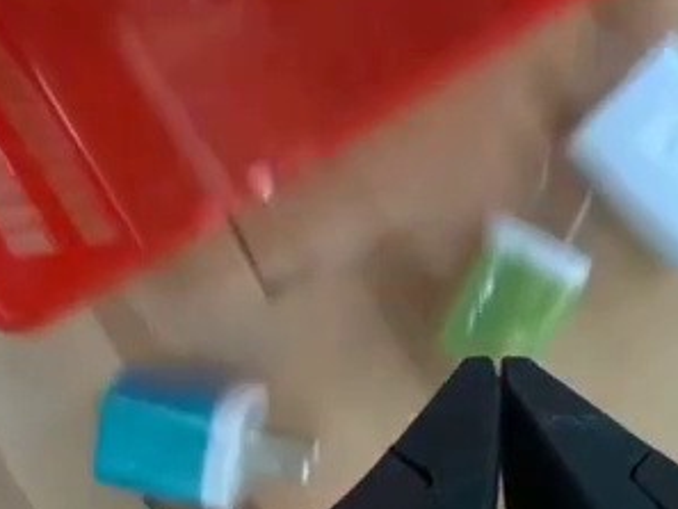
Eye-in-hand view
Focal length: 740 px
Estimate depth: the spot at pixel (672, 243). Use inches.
7.3 in.
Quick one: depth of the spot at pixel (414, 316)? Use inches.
8.1 in.
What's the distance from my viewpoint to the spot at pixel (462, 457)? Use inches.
2.8 in.
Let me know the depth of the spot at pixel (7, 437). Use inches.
8.9 in.
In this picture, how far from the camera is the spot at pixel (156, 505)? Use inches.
8.6 in.
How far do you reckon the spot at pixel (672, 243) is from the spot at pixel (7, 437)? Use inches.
7.6 in.
